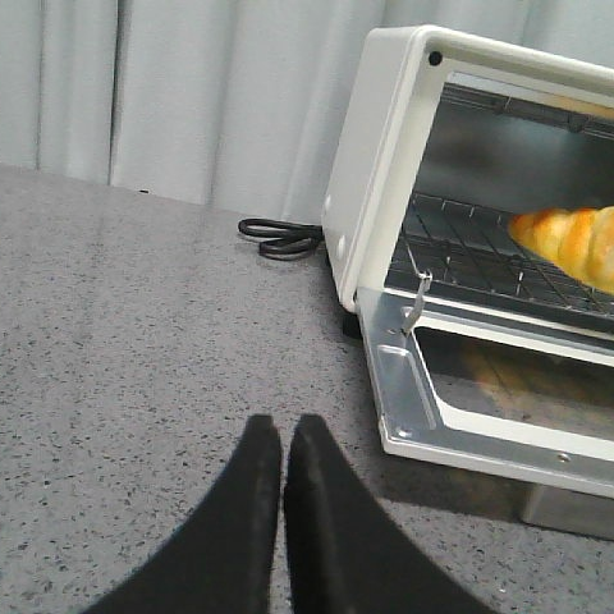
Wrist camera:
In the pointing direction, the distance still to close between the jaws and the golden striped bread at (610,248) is 27.1 cm.
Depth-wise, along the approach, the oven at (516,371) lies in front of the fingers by 29.4 cm.
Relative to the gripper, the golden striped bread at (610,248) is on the right.
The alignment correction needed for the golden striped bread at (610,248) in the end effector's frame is 20.1 cm to the right and 4.6 cm down.
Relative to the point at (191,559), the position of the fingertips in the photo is higher.
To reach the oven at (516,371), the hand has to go right.
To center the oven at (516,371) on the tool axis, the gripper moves 16.4 cm to the right and 14.3 cm down.
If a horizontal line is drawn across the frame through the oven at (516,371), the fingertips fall below it.
